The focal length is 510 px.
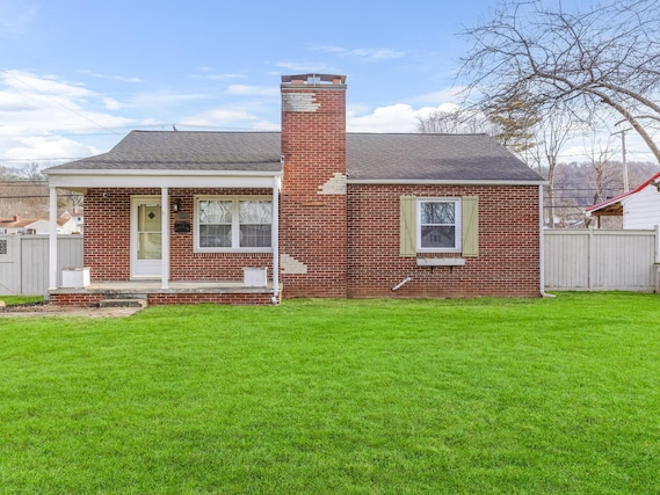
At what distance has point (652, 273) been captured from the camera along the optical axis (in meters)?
14.3

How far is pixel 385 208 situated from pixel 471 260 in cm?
246

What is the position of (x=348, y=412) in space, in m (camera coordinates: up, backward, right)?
(-1.38, -4.31, 0.15)

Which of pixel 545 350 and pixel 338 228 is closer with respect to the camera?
pixel 545 350

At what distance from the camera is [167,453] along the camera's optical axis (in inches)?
138

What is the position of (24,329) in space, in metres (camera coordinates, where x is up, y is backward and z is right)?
(-1.27, -7.87, -4.70)

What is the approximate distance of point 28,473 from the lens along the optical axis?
319cm

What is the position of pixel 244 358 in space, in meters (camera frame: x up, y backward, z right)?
(-1.33, -6.11, -1.02)

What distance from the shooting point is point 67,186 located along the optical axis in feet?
35.7

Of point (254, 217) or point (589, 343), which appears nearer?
point (589, 343)

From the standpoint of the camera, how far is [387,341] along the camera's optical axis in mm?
7116

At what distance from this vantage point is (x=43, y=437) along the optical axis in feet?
12.3

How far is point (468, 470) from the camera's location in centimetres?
330

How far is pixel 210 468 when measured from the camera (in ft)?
10.8

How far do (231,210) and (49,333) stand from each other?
5.82 m

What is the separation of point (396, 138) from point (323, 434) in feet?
42.3

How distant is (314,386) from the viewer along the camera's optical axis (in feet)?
16.4

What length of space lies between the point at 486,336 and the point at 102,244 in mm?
9332

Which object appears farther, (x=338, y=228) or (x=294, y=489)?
(x=338, y=228)

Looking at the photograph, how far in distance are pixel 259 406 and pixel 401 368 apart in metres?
1.87

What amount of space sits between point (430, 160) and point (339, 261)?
12.7 ft

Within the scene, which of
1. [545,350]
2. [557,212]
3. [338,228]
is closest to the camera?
[545,350]

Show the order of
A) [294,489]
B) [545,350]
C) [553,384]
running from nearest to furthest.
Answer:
[294,489] < [553,384] < [545,350]
